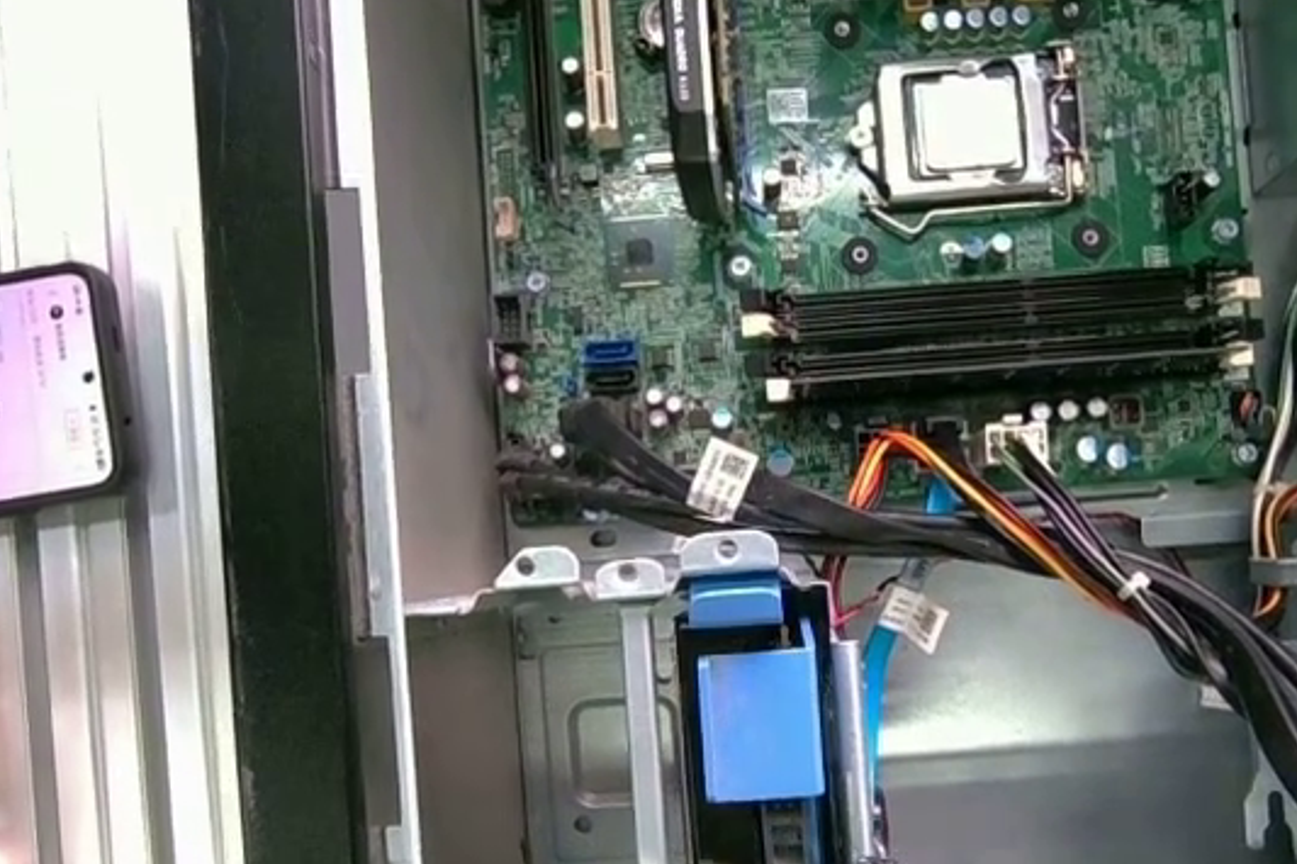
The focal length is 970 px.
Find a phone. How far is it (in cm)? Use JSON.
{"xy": [47, 324], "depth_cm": 32.1}
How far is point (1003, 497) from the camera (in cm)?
29.2
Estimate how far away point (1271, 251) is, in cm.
31.9
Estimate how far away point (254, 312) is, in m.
0.16
